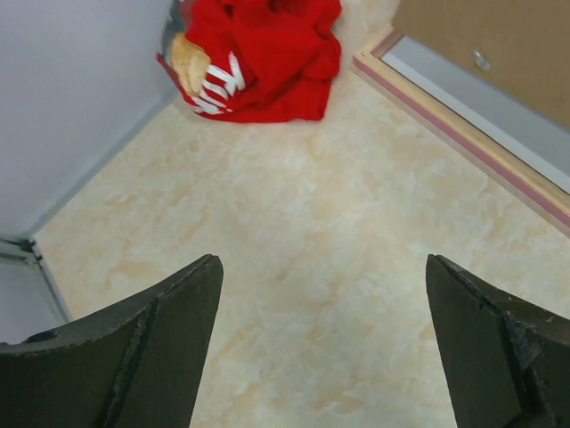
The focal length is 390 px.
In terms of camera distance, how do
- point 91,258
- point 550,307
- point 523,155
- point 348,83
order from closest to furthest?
1. point 550,307
2. point 523,155
3. point 348,83
4. point 91,258

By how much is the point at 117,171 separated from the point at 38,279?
19.3cm

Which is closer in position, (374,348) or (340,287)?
(374,348)

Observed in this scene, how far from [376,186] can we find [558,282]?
0.195 meters

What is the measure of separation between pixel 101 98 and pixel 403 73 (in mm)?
395

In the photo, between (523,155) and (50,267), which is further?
(50,267)

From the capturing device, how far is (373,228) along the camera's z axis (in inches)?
15.74

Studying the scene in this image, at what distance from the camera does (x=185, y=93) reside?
1.622ft

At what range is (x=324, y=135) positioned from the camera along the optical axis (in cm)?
45.5

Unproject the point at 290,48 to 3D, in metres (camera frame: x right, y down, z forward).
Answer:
(0.007, -0.176, 0.410)

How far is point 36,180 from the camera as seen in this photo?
56.2cm

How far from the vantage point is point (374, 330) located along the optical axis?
37.0cm

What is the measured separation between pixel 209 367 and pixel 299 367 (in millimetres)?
103

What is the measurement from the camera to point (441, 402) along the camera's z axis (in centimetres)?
33.0

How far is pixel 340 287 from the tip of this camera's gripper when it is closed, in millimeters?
257

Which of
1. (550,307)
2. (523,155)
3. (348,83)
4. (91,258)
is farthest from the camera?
(91,258)

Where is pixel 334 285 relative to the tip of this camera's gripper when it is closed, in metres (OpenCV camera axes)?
(0.037, 0.055, 0.249)

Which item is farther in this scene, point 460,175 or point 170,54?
point 170,54

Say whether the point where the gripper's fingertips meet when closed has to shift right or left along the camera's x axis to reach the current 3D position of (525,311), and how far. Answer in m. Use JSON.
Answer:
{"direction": "right", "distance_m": 0.042}

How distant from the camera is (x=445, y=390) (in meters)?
0.331

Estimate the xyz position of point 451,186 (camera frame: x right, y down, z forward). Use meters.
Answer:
(0.171, -0.028, 0.381)

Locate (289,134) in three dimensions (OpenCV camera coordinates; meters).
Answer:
(0.007, -0.098, 0.474)

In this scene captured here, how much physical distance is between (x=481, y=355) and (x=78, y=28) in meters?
0.534

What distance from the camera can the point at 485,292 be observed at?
0.098 meters

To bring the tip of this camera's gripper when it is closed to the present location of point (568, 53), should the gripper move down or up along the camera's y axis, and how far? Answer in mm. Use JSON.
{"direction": "up", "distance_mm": 149}

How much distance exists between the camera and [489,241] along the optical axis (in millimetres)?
353

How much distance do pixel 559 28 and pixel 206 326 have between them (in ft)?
1.124
